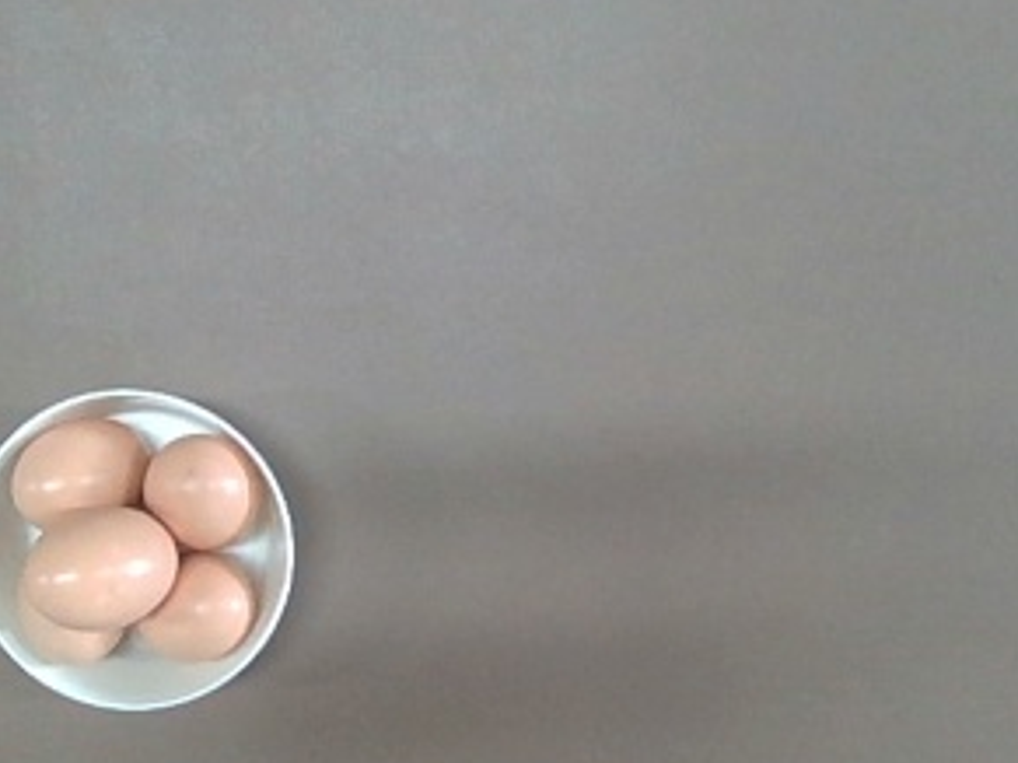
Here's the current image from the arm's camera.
<question>Which would be more likely to stick out past the edges of a small coaster if placed on it, the egg seen at <103, 561> or the bowl seen at <127, 677>?</question>
<answer>The bowl.</answer>
<question>For the quickest grab of the egg seen at <103, 561>, should the gripper parked at the left or right edge of the picture be used?</question>
<answer>Left.</answer>
<question>Would the claim that the egg seen at <103, 561> is larger than the bowl seen at <127, 677> be incorrect for the real objects?</question>
<answer>Yes.</answer>
